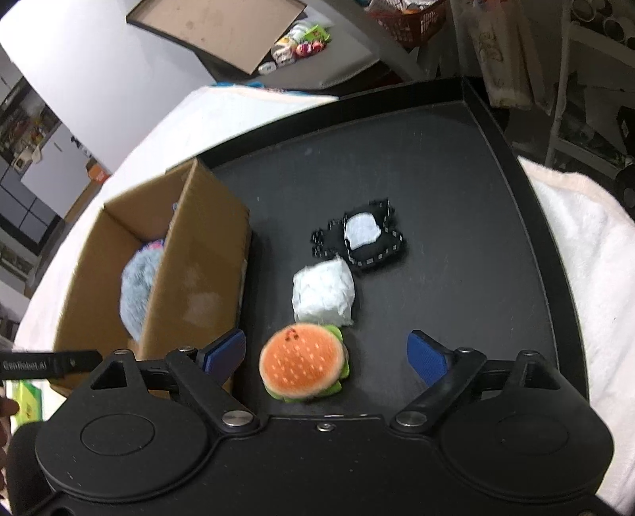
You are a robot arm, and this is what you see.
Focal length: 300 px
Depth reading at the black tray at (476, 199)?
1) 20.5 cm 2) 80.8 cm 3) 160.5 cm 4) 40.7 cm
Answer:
1
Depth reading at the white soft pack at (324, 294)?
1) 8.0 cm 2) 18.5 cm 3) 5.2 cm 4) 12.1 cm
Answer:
2
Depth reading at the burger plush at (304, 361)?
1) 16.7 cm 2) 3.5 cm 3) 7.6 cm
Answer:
1
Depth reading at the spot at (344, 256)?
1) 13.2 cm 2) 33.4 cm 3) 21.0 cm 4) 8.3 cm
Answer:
3
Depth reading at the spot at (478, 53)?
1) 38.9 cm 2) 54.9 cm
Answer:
1
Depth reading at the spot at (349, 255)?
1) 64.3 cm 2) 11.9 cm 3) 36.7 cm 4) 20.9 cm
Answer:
4
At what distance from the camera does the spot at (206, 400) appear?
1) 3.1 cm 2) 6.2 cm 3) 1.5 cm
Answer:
2
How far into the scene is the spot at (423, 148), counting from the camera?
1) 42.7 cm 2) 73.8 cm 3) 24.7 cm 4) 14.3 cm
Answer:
3
